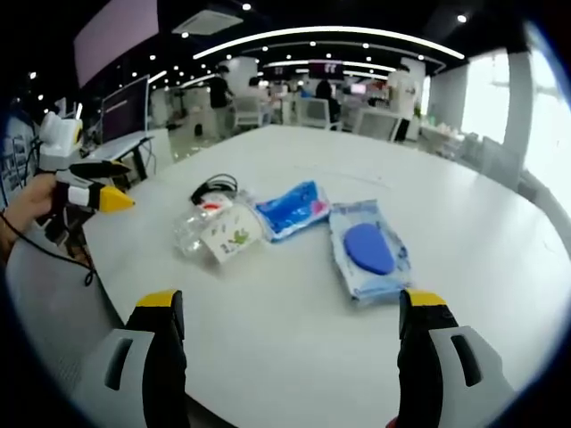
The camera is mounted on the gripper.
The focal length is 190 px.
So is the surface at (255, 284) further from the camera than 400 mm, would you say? No
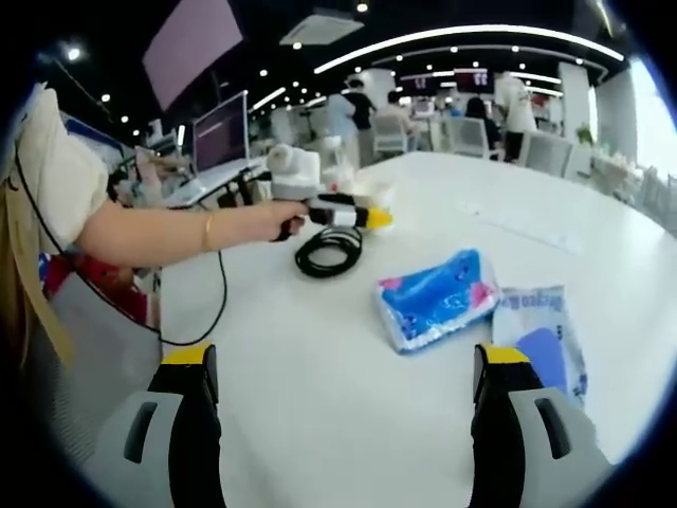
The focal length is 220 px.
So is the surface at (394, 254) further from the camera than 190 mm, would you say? Yes
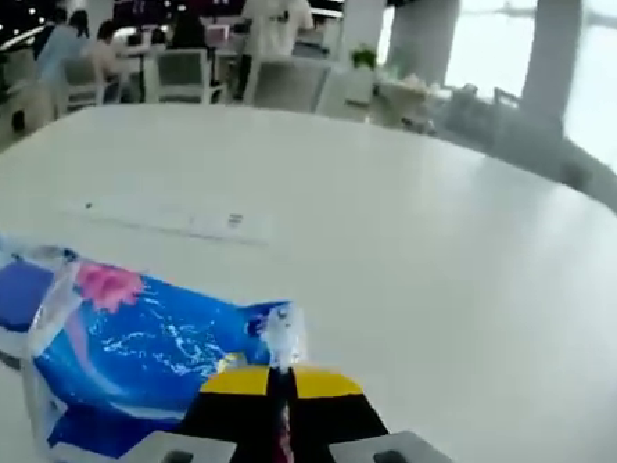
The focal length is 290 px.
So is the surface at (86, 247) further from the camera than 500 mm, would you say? No
